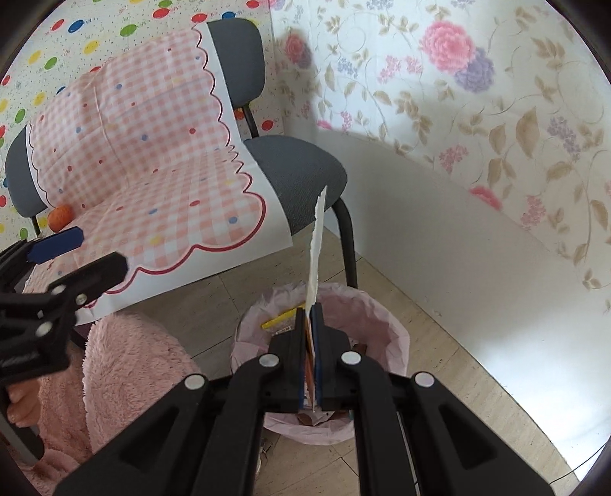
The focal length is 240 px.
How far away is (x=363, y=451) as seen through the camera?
39 mm

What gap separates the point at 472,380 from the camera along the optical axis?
0.471 metres

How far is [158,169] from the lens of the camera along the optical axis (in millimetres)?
450

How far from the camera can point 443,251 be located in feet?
1.597

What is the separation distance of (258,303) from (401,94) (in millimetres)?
501

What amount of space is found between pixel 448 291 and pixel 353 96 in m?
0.550

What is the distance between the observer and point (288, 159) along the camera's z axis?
333mm

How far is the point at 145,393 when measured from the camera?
0.164 m

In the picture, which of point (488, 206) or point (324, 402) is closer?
point (324, 402)

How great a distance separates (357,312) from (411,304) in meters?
0.361

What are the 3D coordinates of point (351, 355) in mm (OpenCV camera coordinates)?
(16, 33, 74)

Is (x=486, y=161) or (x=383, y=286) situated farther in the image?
(x=383, y=286)

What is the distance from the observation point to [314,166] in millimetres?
306

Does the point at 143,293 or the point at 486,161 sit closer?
the point at 143,293

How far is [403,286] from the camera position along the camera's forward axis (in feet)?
2.226

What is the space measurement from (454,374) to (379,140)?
0.655m

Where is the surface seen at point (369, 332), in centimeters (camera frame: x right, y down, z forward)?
(11.8, 13.8, 40.3)
